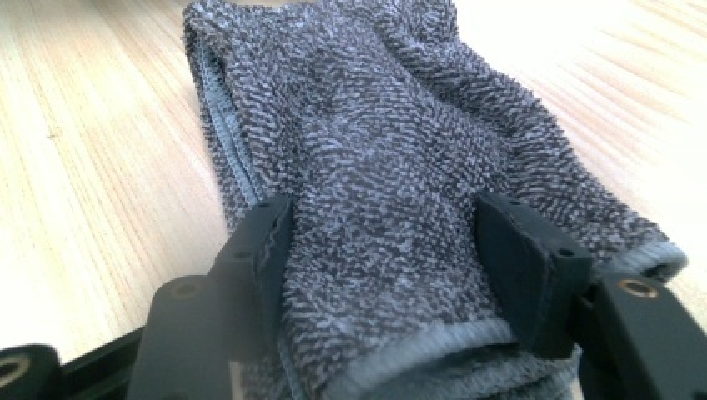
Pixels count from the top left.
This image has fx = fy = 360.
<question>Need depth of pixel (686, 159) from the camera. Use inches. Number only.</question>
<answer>5.2</answer>
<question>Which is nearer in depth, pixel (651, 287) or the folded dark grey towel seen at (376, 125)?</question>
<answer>pixel (651, 287)</answer>
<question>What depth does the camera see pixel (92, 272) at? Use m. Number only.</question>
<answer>0.110</answer>
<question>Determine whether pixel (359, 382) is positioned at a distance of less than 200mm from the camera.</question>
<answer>Yep</answer>
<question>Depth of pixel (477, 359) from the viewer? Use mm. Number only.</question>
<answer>76</answer>
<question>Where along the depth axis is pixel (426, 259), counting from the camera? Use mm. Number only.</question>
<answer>83</answer>
